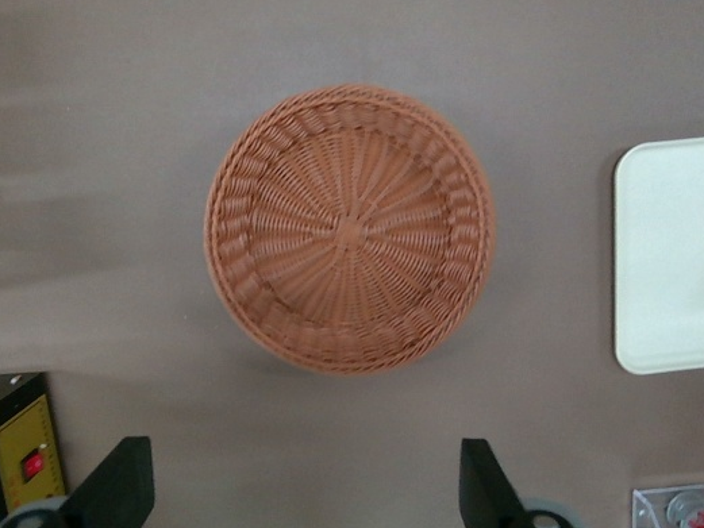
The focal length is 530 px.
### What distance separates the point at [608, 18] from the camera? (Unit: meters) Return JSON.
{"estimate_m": 0.556}

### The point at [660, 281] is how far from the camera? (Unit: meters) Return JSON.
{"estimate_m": 0.601}

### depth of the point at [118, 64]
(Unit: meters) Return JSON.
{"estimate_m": 0.548}

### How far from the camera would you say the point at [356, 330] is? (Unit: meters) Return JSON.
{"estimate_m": 0.587}

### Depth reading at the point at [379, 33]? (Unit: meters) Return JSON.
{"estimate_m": 0.551}

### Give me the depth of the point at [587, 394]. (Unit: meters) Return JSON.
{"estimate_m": 0.623}

